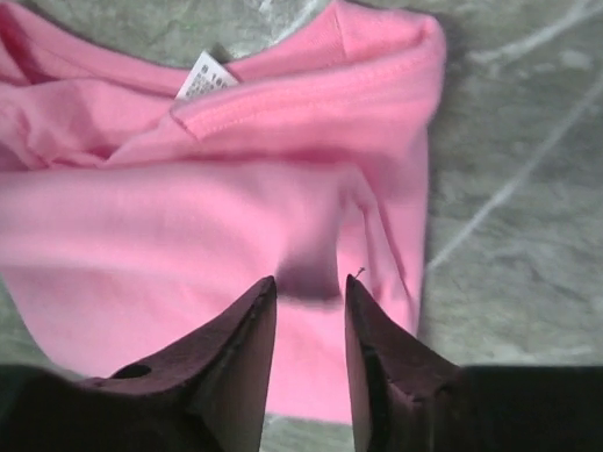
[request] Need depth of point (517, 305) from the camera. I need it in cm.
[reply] 20.3 cm
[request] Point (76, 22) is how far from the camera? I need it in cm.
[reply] 20.1 cm
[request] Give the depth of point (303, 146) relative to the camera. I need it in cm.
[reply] 18.5 cm
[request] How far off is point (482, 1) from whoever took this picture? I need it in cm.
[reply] 14.3 cm
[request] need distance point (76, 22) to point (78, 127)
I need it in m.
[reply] 0.045 m
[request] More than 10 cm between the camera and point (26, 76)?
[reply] Yes
